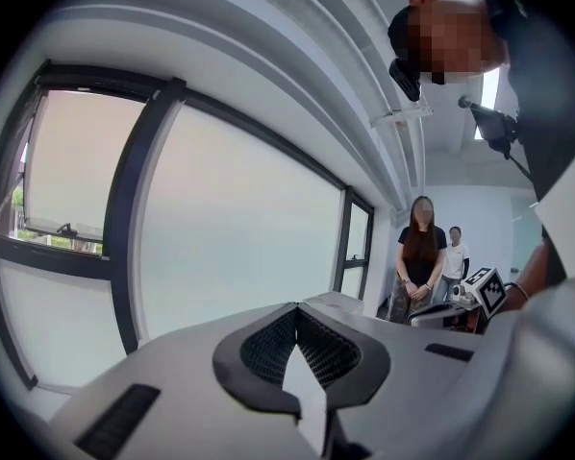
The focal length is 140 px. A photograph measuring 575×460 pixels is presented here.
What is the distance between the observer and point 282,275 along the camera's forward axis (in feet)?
3.343

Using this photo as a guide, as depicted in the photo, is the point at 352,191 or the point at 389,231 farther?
the point at 389,231

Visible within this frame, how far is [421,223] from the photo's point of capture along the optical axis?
95.5 centimetres

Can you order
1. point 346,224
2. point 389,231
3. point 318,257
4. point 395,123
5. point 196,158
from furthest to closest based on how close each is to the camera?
point 389,231
point 346,224
point 318,257
point 395,123
point 196,158

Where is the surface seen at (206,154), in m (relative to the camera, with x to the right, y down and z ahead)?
(-0.419, -0.389, 0.647)

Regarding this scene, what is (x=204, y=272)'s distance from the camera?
2.227ft

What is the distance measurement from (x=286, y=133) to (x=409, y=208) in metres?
2.754

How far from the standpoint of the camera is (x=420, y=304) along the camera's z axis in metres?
0.858

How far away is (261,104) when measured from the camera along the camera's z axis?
0.609m

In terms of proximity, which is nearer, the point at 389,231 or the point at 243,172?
the point at 243,172

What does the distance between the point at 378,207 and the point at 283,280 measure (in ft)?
6.086

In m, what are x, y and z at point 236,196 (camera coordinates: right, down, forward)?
(-0.286, -0.187, 0.775)

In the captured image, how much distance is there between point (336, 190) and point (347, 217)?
1.025 ft

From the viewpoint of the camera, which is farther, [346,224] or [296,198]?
[346,224]

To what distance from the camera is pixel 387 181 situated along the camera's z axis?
1.569 m

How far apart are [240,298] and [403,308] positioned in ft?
4.398

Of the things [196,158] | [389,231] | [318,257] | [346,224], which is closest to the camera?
[196,158]

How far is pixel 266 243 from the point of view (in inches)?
36.29

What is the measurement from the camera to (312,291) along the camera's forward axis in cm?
126.9

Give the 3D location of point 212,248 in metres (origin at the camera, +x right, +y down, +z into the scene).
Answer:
(-0.389, 0.094, 0.703)

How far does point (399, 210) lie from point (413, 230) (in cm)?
179.3

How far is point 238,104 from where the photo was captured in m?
0.617

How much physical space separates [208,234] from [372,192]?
1658 mm
